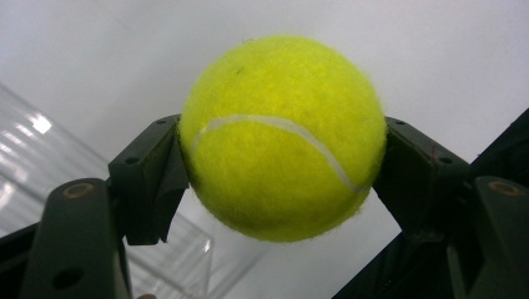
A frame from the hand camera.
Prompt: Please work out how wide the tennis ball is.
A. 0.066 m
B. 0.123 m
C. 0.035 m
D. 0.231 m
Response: A.

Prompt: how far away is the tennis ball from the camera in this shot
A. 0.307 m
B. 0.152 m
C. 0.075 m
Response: C.

